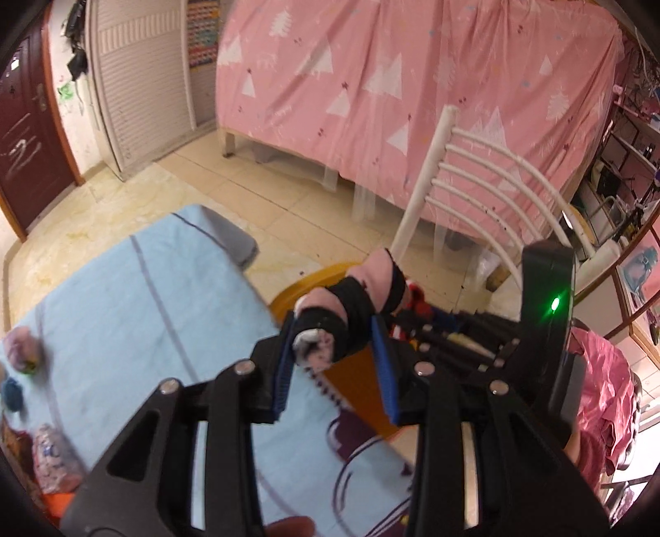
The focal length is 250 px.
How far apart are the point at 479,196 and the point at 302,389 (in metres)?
1.08

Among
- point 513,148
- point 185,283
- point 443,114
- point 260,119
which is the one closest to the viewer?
point 185,283

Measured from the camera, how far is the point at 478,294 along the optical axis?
1.17m

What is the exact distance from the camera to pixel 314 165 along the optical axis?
4.839ft

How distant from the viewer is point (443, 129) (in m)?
0.35

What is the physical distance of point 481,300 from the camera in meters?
1.15

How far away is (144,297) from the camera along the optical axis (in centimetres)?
17.4

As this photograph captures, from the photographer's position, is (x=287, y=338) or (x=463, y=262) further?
(x=463, y=262)

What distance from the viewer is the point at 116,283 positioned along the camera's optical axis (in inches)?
6.87

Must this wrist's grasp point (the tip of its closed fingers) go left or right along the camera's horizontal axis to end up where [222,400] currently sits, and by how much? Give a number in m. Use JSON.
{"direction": "left", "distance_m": 0.031}

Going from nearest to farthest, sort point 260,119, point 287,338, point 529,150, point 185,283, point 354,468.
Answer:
point 287,338 → point 354,468 → point 185,283 → point 529,150 → point 260,119

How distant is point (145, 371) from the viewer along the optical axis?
13.8 centimetres

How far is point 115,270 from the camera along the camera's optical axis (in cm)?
18.2

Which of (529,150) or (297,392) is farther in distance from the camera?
(529,150)

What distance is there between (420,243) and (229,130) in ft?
4.62

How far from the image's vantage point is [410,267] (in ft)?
4.00

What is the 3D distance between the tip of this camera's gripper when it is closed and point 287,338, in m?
0.04

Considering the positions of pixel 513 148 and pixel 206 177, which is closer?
pixel 513 148

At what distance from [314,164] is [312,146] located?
9.83 inches

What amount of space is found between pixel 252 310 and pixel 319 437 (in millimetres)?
106

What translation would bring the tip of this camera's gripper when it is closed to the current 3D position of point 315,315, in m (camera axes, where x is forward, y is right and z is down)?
(-0.020, -0.008, -0.011)

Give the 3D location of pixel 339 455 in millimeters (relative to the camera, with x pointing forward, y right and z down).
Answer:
(126, 3, 123)

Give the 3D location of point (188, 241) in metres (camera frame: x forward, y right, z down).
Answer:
(0.215, -0.140, -0.019)

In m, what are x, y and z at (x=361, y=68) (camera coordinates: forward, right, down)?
(0.904, 0.122, -0.868)

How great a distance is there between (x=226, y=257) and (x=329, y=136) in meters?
1.11

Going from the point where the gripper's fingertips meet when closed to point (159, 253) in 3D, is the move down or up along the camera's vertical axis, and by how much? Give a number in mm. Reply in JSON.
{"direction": "up", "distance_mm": 42}

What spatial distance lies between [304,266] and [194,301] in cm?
96.9
